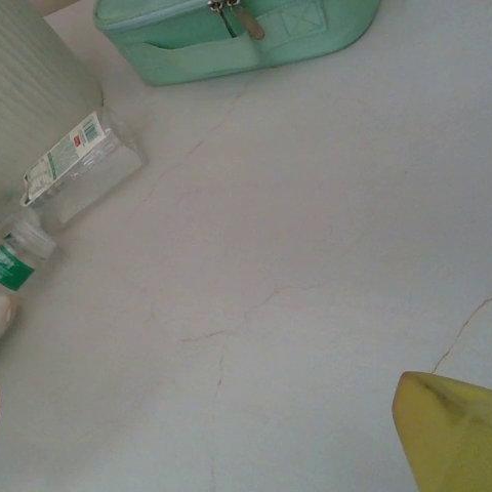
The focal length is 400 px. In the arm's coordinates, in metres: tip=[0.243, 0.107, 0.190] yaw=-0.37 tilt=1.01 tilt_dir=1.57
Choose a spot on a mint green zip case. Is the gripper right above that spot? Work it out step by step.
Mint green zip case: at (176, 41)
Spot straight below the gripper: (343, 420)
Offset right in the image ≈ -0.085 m
Offset up in the image ≈ 0.308 m
Image right, in the arm's axes = (cos(yaw), sin(yaw)) = (cos(-0.37), sin(-0.37)) = (0.932, -0.362)
Image up, in the arm's axes = (-sin(yaw), cos(yaw)) = (0.362, 0.932)
Move = offset right · image right + offset up · image up = -0.085 · (0.932, -0.362) + 0.308 · (0.362, 0.932) = (0.032, 0.318) m
New position = tip + move = (0.243, 0.107) + (0.032, 0.318) = (0.275, 0.425) m
Distance to move = √(0.032² + 0.318²) = 0.320 m
Lined up (within 0.02 m)? 0.320 ≥ 0.02, so no
